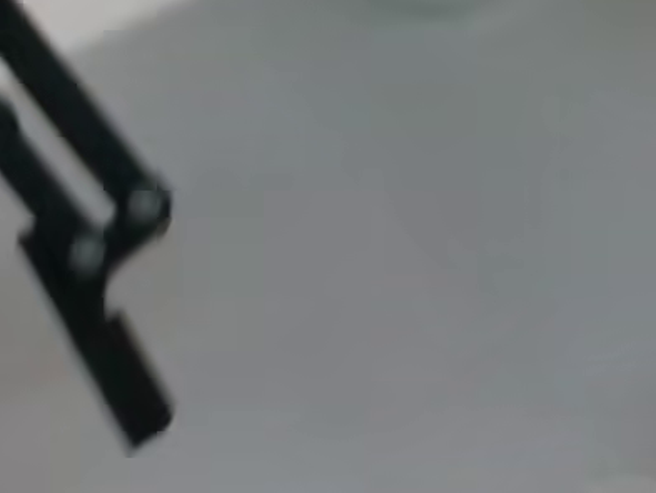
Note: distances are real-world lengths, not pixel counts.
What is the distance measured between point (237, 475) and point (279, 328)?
0.121 feet

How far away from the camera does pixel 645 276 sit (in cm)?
24.9

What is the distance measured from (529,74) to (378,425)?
0.10 metres

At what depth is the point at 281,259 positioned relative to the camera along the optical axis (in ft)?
0.84

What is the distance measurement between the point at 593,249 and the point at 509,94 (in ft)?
0.15

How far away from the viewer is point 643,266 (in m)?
0.25

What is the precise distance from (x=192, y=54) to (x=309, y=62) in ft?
0.10

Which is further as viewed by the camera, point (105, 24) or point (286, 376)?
point (105, 24)

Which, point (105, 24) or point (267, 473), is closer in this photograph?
point (267, 473)

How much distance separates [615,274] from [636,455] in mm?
44

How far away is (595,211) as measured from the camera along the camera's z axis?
254 millimetres

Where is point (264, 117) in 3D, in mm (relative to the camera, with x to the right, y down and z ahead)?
(-17, -34, 268)

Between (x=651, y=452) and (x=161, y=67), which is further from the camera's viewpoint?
(x=161, y=67)

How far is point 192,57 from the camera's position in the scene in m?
0.27

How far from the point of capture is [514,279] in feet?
0.82

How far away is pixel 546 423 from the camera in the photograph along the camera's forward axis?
0.24 m

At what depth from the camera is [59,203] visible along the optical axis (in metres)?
0.14

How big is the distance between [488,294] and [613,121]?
0.06 m

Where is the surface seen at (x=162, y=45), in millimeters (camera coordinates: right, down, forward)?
(-44, -54, 276)

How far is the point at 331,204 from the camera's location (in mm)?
260

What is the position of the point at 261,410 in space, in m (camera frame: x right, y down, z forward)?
(-0.016, 0.040, 0.246)
